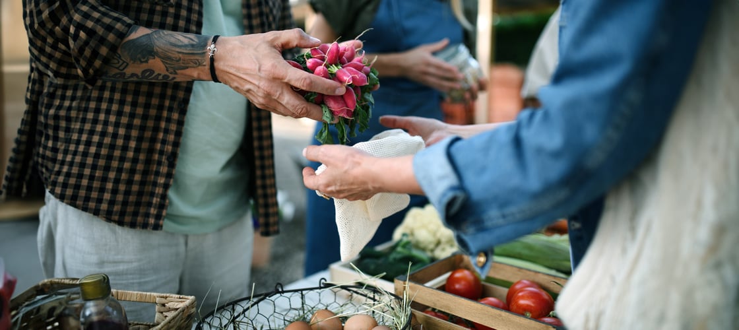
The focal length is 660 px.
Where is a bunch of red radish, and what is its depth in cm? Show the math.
Pixel: (346, 75)
Edges: (330, 43), (353, 136)
Apparent size = sqrt((353 - 330)**2 + (136 - 43)**2) = 96 px
True size ~ 12.5 cm
Distance from the camera = focal length * true size / apparent size = 660 * 12.5 / 96 = 85.9 cm
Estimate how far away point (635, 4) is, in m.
0.575
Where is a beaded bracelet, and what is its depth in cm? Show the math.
Pixel: (211, 53)
Edges: (213, 36), (214, 81)
Apparent size = sqrt((214 - 213)**2 + (81 - 36)**2) = 45 px
True size ~ 5.9 cm
Distance from the camera = focal length * true size / apparent size = 660 * 5.9 / 45 = 86.5 cm
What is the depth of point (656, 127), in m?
0.597
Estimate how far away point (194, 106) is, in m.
0.984
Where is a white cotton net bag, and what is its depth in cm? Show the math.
Pixel: (381, 203)
Edges: (342, 260), (401, 129)
Apparent size = sqrt((401 - 342)**2 + (260 - 129)**2) = 144 px
True size ~ 18.2 cm
Distance from the camera = focal length * true size / apparent size = 660 * 18.2 / 144 = 83.4 cm
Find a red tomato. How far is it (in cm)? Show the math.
Pixel: (532, 303)
Edges: (511, 301), (553, 304)
Apparent size = sqrt((553 - 511)**2 + (304 - 301)**2) = 42 px
True size ~ 6.2 cm
Distance from the camera = focal length * true size / apparent size = 660 * 6.2 / 42 = 97.4 cm
